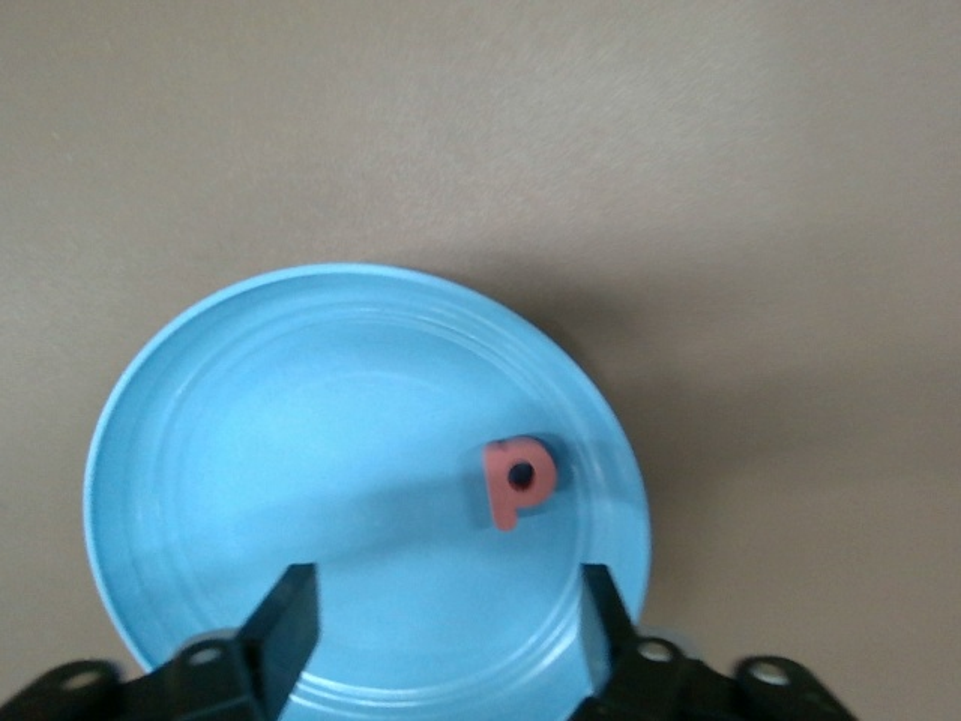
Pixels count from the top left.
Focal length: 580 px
| end effector lateral offset to the blue plate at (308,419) | left: 54 millimeters |
| depth to the blue plate | 212 millimeters |
| the blue plate vert. offset from the tool axis, wrist cam | up: 39 millimeters |
